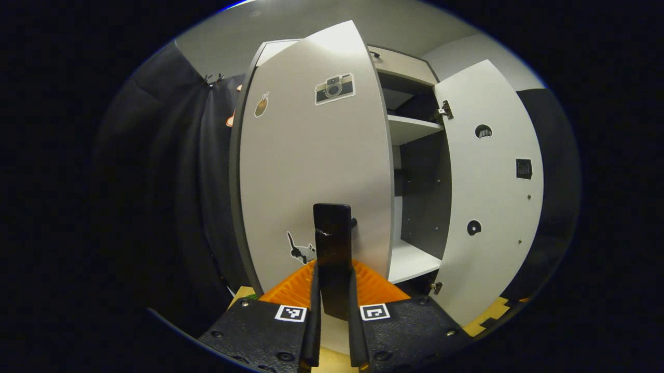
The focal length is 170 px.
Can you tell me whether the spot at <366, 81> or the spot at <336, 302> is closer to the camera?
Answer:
The nearer one is the spot at <336, 302>.
